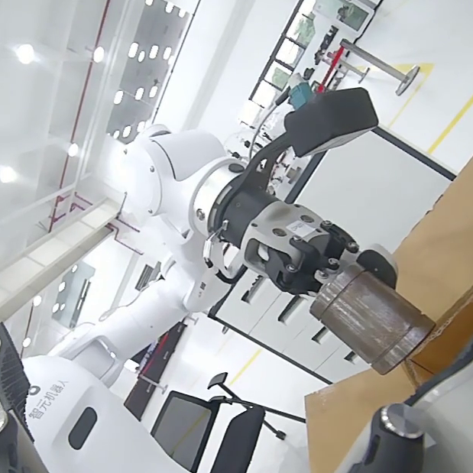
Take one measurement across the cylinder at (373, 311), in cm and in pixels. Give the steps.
Actual size ≈ 5.0 cm
Edges: (346, 344), (392, 290)
Size in the image = √((392 − 346)² + (344 − 290)²) = 71 px
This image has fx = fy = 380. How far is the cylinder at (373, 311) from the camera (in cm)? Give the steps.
Depth = focal length × actual size ÷ size in the image = 380 × 5.0 ÷ 71 = 26.8 cm
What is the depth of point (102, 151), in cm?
613.4
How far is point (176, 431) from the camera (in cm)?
190.3
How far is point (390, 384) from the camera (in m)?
0.385
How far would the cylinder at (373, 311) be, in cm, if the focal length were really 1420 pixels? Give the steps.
Depth = focal length × actual size ÷ size in the image = 1420 × 5.0 ÷ 71 = 100.0 cm
